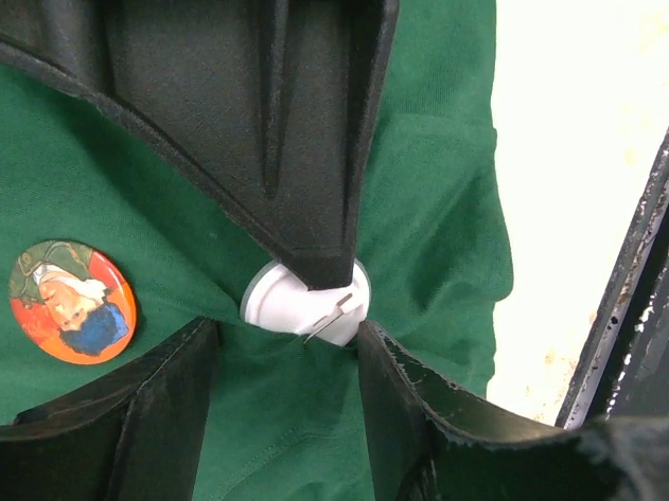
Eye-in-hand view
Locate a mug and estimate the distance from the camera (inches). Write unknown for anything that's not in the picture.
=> unknown
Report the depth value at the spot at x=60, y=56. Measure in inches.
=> 3
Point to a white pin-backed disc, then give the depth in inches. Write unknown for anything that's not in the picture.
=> x=279, y=305, 5 inches
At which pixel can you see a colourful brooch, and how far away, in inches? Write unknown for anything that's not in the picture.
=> x=72, y=302, 6 inches
